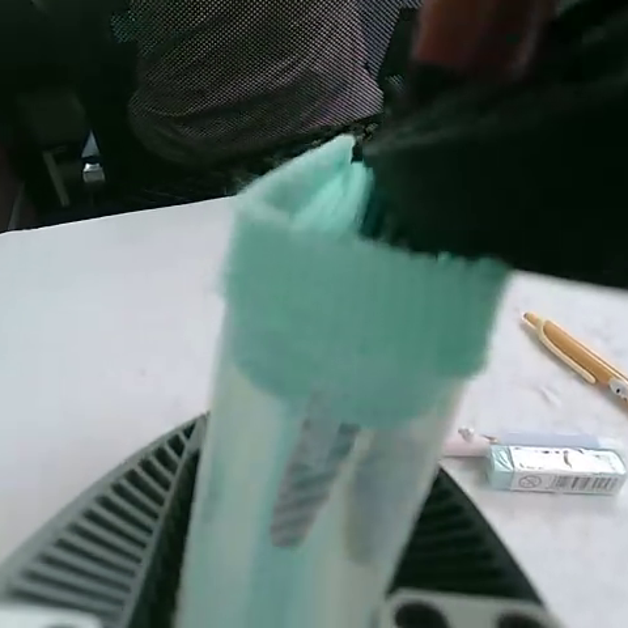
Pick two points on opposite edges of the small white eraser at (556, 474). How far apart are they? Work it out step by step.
Real span ≈ 2.1 cm
Opposite edges: (556, 492), (558, 448)
Span in the image = √((558 - 556)² + (492 - 448)²) = 44 px
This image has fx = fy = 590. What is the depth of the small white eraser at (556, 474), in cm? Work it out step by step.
Distance from the camera = focal length × real span / span in the image = 590 × 2.1 / 44 = 28.2 cm
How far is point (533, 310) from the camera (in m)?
0.348
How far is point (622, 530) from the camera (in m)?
0.256
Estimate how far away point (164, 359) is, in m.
0.336
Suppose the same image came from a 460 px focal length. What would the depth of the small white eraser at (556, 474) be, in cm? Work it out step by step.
Distance from the camera = focal length × real span / span in the image = 460 × 2.1 / 44 = 22.0 cm
